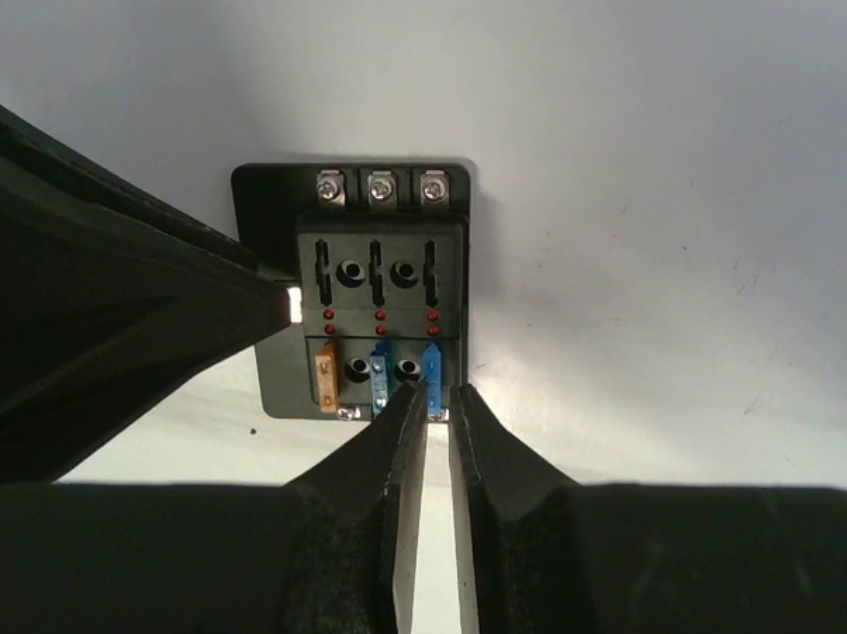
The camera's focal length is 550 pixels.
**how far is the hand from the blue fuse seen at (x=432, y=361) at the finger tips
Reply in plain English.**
Approximately 1.2 centimeters.

